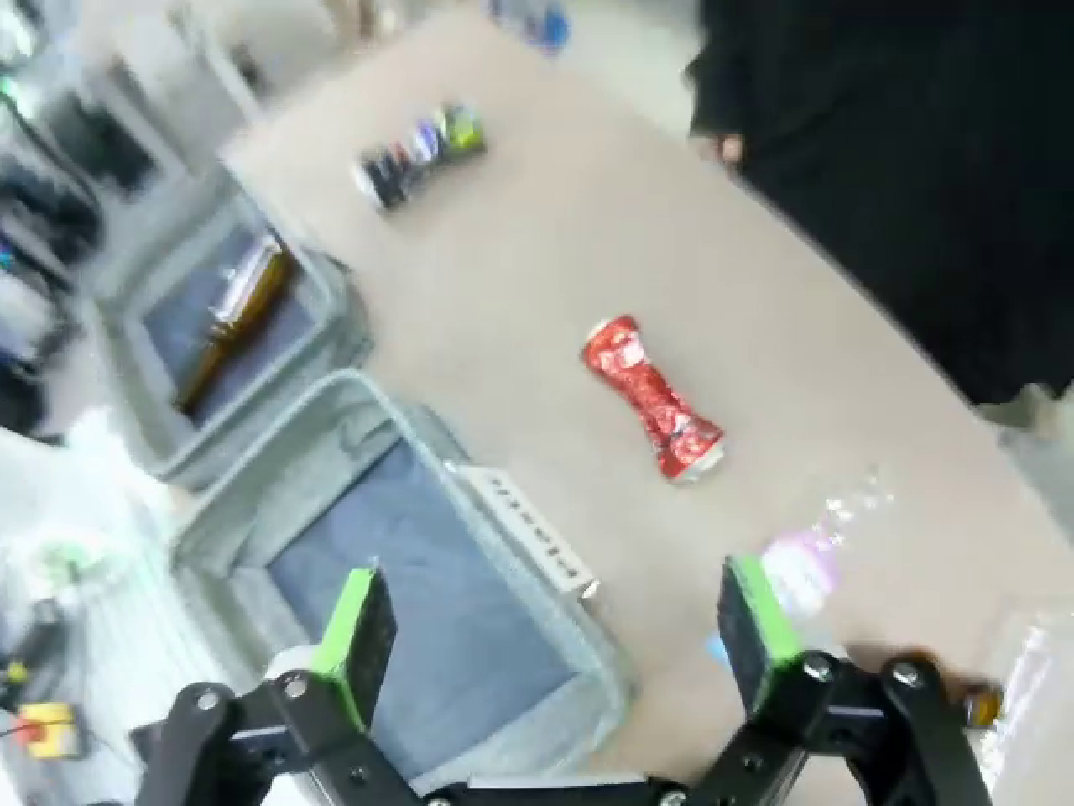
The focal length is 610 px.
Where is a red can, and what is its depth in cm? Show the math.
Pixel: (650, 397)
Endpoints: (594, 329), (707, 471)
Span in the image = √((707 - 594)² + (471 - 329)²) = 181 px
Actual span ≈ 12.8 cm
Depth = focal length · actual span / span in the image = 610 · 12.8 / 181 = 43.1 cm
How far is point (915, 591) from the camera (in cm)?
37.9
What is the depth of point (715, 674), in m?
0.390
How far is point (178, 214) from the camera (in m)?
0.554
